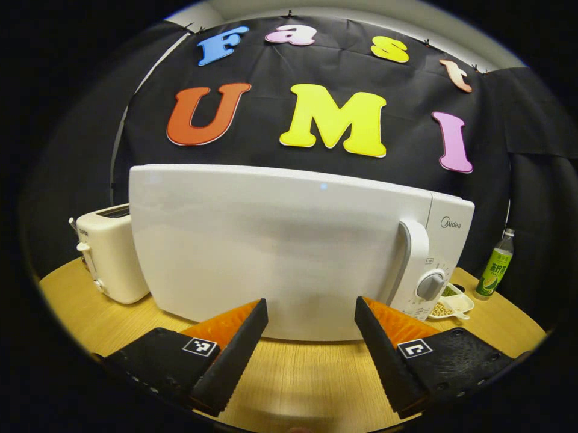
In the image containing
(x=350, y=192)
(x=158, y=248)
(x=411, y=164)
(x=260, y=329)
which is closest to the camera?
(x=260, y=329)

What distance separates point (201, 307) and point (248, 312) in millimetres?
120

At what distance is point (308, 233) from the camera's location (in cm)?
16.0

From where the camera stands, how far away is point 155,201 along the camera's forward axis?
0.539 feet

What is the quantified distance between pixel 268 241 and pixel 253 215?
0.093ft

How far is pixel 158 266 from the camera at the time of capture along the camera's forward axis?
0.608 ft

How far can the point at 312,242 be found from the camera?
0.530ft

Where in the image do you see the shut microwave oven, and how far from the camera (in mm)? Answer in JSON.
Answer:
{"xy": [294, 246], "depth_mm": 164}

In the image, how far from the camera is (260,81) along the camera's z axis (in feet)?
1.705

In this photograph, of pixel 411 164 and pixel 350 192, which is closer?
pixel 350 192

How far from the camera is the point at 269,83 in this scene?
521 mm

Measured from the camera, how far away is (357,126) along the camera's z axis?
0.532 meters

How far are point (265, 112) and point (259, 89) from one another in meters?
0.120

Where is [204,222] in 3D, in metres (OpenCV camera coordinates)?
(-0.078, 0.006, 0.165)

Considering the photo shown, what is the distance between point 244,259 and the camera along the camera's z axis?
0.171m

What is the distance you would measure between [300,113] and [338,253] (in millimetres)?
560

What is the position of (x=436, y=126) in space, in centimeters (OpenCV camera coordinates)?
(53.0, -39.3, 48.2)

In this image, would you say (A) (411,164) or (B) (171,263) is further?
(A) (411,164)
